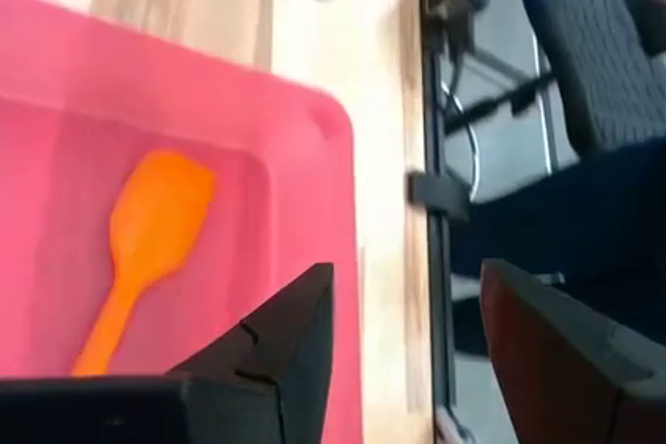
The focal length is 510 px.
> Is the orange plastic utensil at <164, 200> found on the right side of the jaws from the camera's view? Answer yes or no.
No
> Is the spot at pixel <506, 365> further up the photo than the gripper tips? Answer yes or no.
No
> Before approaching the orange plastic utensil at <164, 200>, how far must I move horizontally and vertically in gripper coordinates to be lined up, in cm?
Left by 11.3 centimeters; down by 3.4 centimeters
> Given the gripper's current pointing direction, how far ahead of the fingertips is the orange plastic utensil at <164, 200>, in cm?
14.3 centimeters
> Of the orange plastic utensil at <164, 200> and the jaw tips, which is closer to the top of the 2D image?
The orange plastic utensil at <164, 200>
